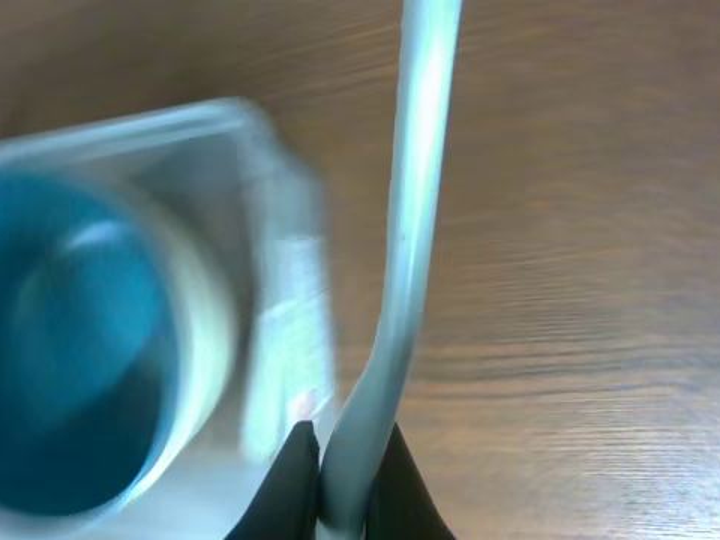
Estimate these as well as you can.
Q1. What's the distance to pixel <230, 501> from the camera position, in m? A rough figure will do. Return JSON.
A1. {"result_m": 0.29}

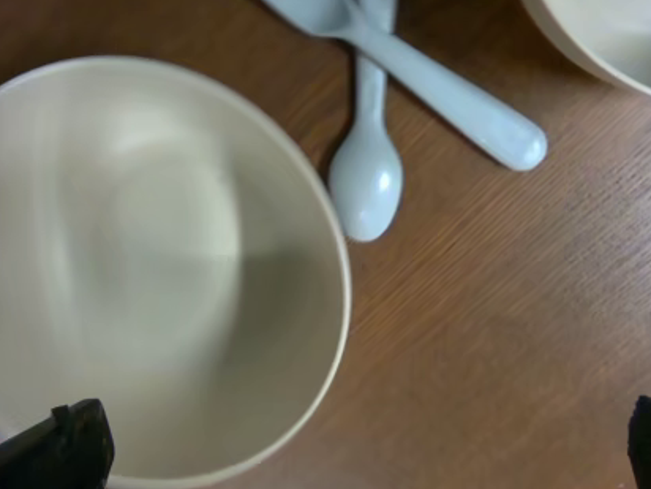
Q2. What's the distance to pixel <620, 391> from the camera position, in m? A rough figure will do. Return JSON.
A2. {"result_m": 0.26}

